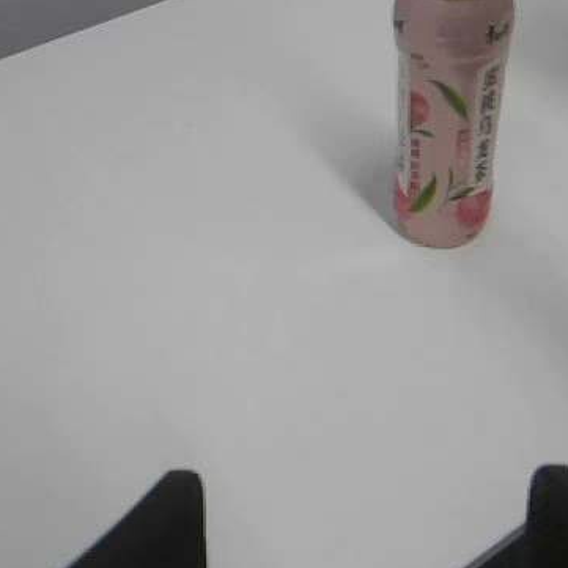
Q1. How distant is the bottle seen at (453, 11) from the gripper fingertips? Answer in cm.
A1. 31.9 cm

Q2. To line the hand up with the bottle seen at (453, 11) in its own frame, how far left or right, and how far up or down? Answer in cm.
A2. right 4.7 cm, up 6.9 cm

